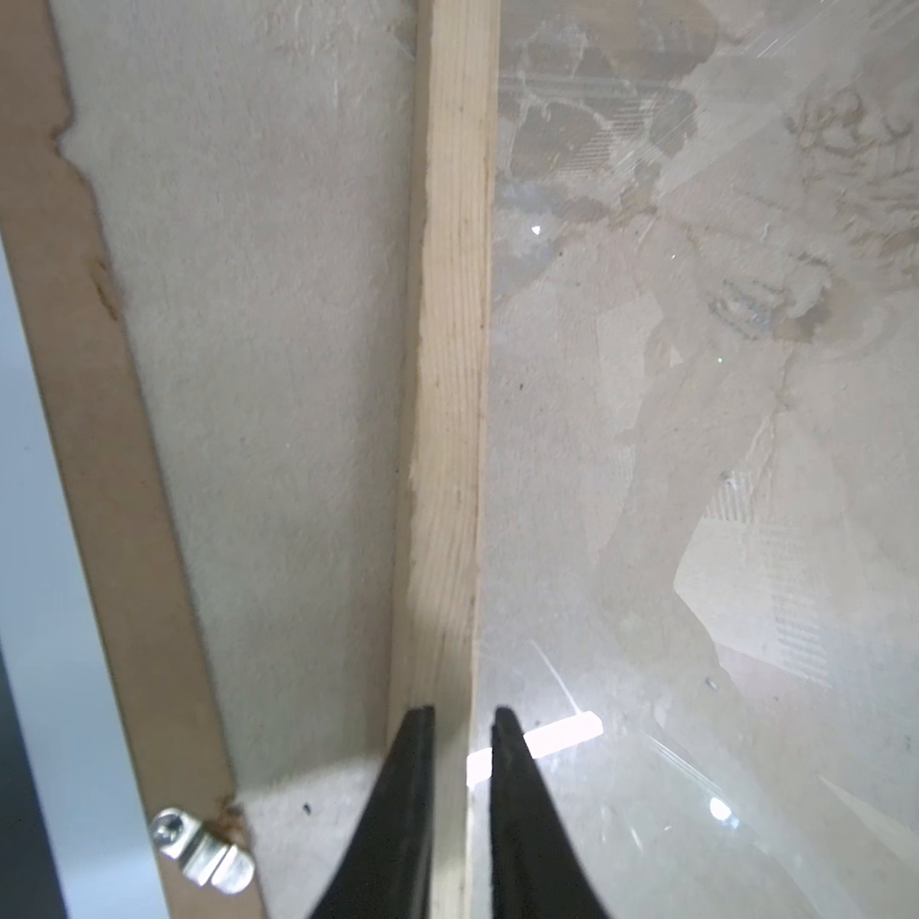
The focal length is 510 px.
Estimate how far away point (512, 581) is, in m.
0.13
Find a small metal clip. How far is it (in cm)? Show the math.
Position in the image: (199, 851)
Endpoints: (149, 822), (250, 884)
Apparent span = sqrt((250 - 149)^2 + (884 - 822)^2) = 119 px
True span ≈ 2.4 cm
Depth = focal length * true span / apparent span = 510 * 2.4 / 119 = 10.3 cm
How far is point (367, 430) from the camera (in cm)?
12.2
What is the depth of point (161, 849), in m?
0.10
